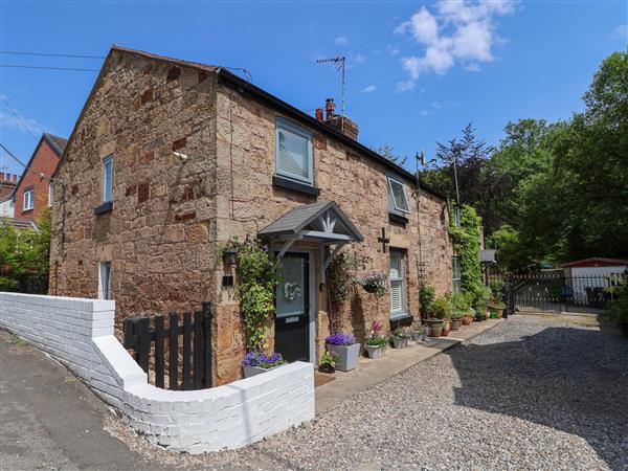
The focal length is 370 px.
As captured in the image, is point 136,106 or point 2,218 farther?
point 2,218

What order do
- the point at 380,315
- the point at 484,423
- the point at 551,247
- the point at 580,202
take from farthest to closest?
the point at 551,247 > the point at 580,202 > the point at 380,315 > the point at 484,423

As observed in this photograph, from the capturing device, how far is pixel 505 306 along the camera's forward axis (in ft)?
48.6

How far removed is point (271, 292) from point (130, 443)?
2.59 metres

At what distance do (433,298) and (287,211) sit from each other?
632cm

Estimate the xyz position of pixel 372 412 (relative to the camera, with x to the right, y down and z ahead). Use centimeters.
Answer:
(75, 229, 478)

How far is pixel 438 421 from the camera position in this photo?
451cm

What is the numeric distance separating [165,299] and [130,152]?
310 cm

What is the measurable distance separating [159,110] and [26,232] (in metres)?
8.12

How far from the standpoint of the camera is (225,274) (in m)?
5.16

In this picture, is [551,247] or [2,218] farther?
[551,247]

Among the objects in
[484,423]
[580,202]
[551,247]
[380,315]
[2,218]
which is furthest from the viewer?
[551,247]

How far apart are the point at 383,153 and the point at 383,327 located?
24.2 meters

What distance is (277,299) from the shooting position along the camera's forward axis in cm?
616

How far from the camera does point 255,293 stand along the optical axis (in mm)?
5375

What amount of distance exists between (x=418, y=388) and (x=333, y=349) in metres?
1.63

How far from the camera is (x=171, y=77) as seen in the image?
629 centimetres

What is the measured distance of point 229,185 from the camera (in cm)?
536

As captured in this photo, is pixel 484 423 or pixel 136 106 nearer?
pixel 484 423

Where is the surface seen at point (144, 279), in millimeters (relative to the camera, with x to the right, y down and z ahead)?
(-2915, 767, 6395)

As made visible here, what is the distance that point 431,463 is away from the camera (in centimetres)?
352

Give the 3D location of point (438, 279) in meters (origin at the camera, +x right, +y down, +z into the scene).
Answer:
(4.02, 1.44, 12.01)

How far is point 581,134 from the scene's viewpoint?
22344 mm
